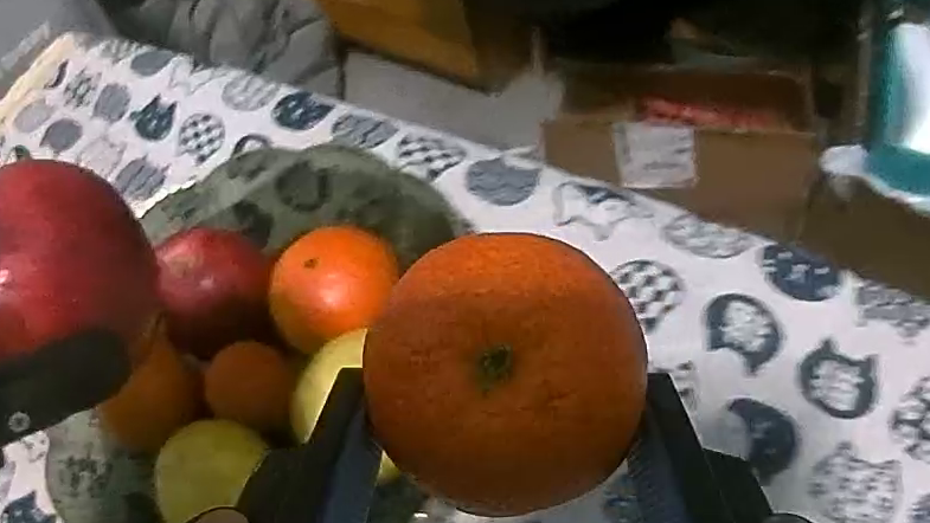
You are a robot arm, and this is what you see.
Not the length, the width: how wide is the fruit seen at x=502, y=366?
4.1 centimetres.

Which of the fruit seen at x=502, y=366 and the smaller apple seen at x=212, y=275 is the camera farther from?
The smaller apple.

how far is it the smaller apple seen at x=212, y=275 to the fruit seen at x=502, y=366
28.1 centimetres.

